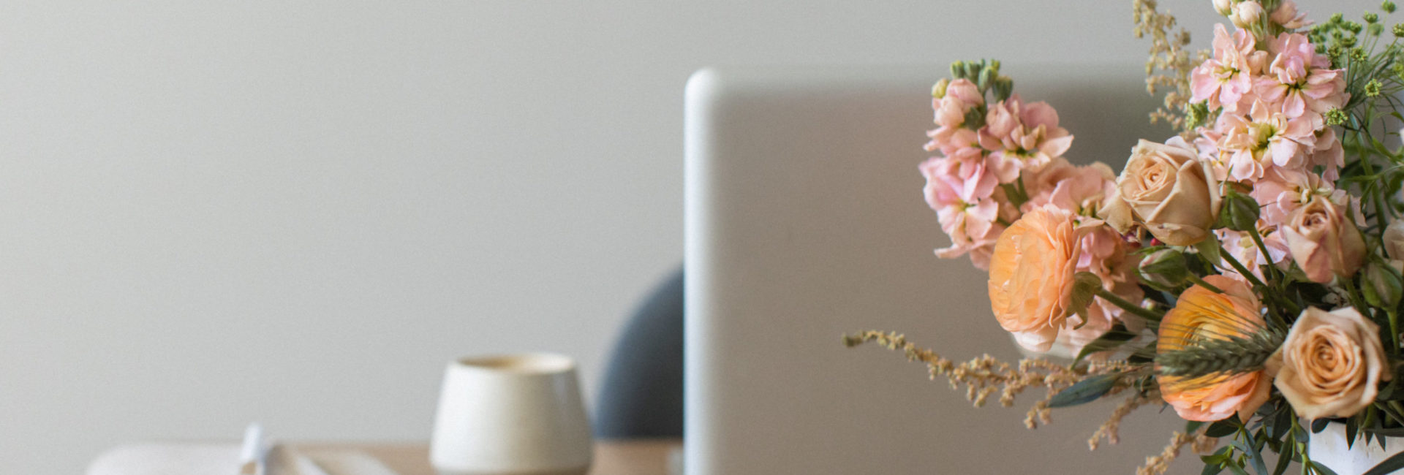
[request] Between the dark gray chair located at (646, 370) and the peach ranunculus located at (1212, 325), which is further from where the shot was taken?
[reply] the dark gray chair
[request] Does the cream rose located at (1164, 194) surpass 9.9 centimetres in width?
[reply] no
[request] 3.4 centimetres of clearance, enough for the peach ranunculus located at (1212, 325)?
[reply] no
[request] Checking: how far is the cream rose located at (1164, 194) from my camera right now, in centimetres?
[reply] 61 centimetres
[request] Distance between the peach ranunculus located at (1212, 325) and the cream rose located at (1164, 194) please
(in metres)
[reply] 0.06 metres
